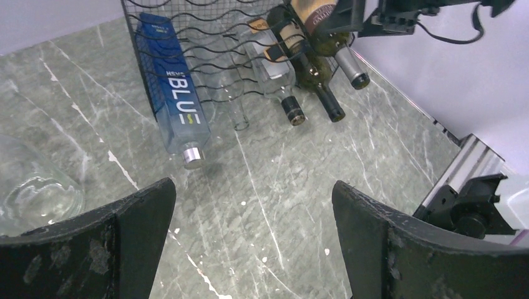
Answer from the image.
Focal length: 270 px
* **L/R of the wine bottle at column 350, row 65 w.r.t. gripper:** right
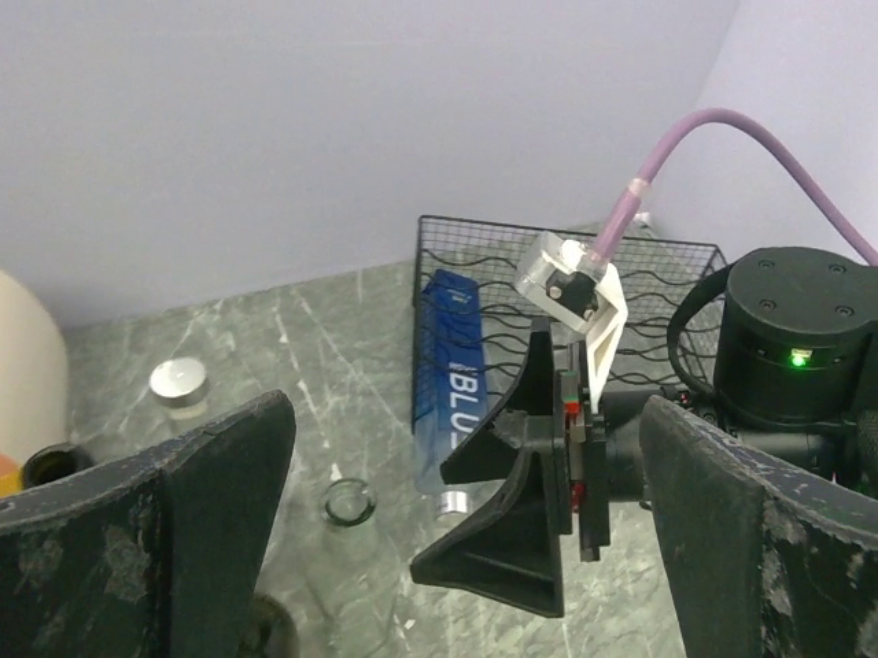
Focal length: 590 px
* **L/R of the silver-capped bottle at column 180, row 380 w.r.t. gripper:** left
